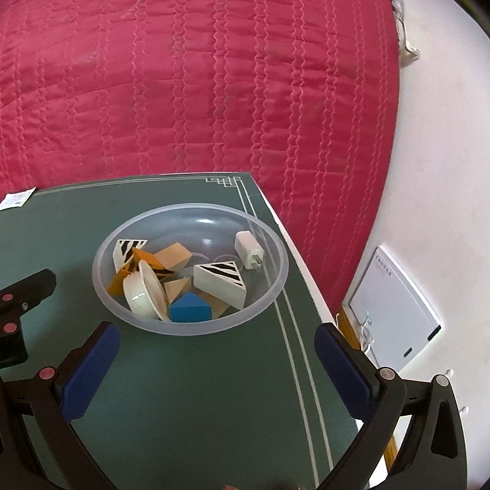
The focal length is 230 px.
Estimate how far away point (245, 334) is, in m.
0.22
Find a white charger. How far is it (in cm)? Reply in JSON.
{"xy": [248, 245], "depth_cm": 27.7}
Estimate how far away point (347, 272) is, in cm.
84.5
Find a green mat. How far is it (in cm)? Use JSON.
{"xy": [200, 377], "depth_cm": 18.1}
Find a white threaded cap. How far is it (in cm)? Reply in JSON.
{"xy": [144, 292], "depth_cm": 18.8}
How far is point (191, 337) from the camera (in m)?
0.21
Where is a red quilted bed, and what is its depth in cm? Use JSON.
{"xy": [159, 94], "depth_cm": 45.4}
